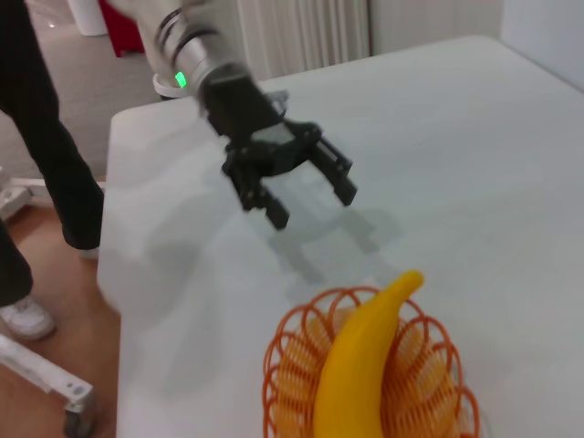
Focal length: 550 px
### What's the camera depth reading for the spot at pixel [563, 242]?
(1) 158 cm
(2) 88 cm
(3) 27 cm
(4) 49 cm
(4) 49 cm

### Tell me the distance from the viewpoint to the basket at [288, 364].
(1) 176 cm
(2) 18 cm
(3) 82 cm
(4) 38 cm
(4) 38 cm

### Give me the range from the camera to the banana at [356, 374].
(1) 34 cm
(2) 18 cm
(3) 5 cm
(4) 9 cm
(1) 34 cm

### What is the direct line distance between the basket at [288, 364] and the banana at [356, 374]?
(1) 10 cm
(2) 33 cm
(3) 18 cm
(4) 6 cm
(4) 6 cm

